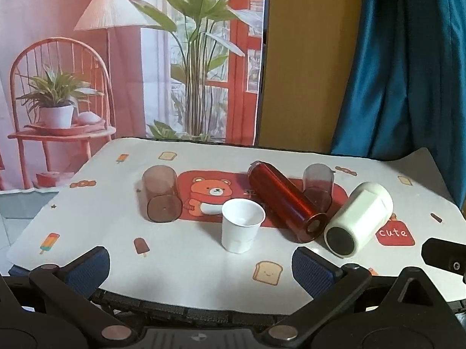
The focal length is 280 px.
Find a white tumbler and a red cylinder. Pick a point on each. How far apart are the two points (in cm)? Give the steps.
White tumbler: pixel (367, 210), depth ≈ 40.7 cm
Red cylinder: pixel (281, 196), depth ≈ 49.1 cm
Difference in the image plane ≈ 13.3 cm
Depth difference = 49.1 − 40.7 = 8.4 cm
Total distance = √(difference in the image plane² + depth difference²) = √(13.3² + 8.4²) = 15.7 cm
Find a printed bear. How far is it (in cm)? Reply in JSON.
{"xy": [207, 193], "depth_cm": 57.8}
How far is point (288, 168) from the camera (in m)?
0.67
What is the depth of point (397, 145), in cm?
67.5
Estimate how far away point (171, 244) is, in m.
0.45
